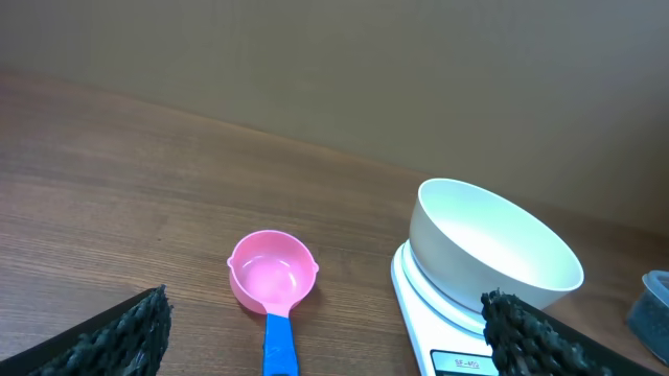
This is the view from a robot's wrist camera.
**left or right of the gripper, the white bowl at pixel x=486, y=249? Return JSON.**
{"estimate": "right"}

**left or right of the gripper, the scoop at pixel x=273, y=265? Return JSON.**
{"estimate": "left"}

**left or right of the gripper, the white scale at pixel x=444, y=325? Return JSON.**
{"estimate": "right"}

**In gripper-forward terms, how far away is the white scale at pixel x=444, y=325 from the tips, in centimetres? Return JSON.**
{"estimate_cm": 15.1}

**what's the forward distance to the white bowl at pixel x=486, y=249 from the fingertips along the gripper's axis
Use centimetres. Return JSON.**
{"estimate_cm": 26.0}

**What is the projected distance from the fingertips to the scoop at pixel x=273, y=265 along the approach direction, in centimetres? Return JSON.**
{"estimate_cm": 18.8}

